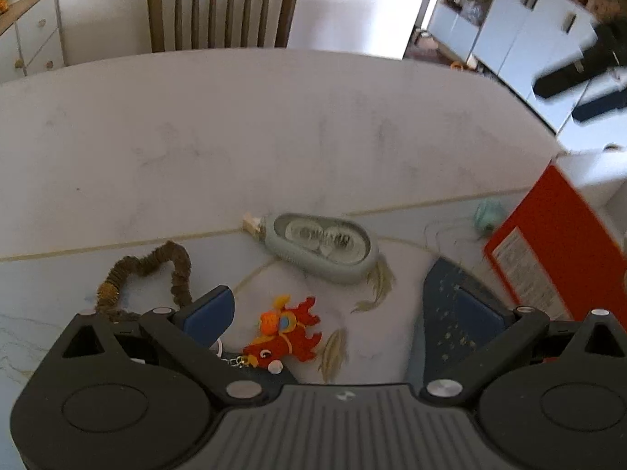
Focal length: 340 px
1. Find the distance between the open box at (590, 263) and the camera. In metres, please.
0.189
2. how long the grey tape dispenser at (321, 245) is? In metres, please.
0.084
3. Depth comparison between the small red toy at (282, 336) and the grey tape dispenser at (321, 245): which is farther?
grey tape dispenser
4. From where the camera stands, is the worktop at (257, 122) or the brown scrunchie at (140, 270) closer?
brown scrunchie
